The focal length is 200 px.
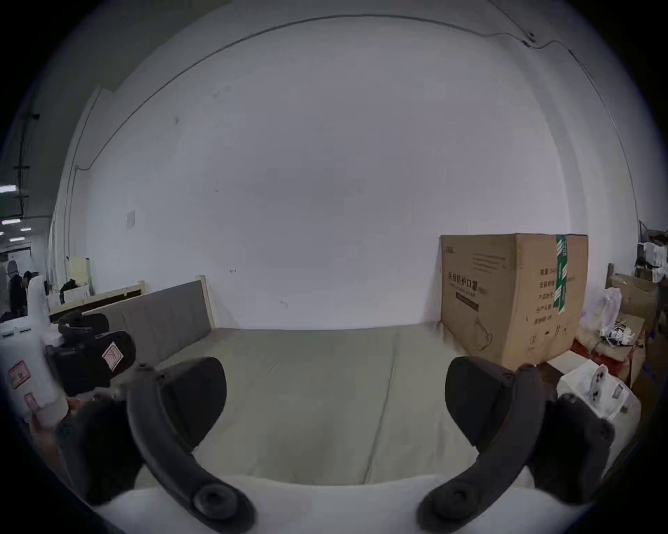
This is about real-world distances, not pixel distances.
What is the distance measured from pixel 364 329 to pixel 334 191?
78.4 centimetres

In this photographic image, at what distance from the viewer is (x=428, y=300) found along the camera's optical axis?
1045 mm

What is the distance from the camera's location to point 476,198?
36.55 inches

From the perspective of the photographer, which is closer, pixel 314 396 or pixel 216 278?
pixel 314 396

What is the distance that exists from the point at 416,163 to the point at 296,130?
731mm

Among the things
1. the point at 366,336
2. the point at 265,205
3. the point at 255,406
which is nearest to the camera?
the point at 255,406

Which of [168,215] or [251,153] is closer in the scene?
[251,153]

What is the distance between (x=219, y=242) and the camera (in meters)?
1.144

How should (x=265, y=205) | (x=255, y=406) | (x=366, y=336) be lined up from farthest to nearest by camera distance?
(x=265, y=205) → (x=366, y=336) → (x=255, y=406)

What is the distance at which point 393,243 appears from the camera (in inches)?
40.59

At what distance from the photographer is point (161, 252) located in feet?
4.011

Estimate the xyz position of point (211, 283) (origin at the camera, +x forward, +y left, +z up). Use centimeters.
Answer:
(119.1, 84.3, -11.3)

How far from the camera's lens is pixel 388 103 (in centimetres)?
90.7

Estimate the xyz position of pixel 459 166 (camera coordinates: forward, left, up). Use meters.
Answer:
(0.912, -0.743, 0.599)

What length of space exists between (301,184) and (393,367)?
39.97 inches

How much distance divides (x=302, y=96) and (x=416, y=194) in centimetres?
96.4

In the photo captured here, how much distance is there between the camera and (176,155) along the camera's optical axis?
3.621 ft

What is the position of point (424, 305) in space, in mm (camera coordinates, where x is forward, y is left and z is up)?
(1051, -522, -217)

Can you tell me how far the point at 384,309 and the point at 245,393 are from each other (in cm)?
82.0

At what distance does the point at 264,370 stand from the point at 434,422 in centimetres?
65.2

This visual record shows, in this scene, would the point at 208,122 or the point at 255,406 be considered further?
the point at 208,122

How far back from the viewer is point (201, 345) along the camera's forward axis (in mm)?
918

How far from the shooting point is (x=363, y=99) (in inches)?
36.32
